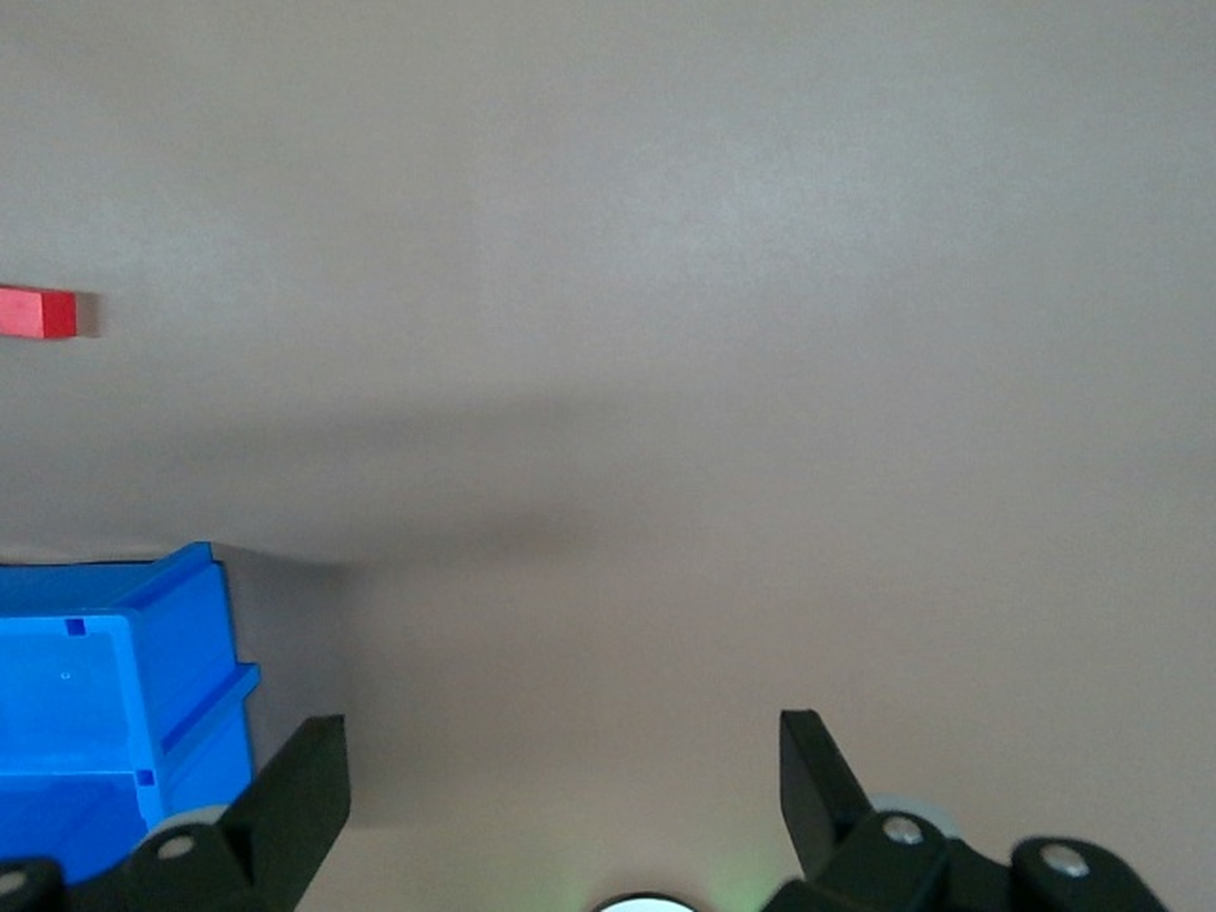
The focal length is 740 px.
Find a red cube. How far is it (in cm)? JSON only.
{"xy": [31, 312], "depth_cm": 55.7}
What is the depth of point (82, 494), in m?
0.629
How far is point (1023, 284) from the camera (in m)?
0.561
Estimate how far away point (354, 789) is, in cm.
68.3
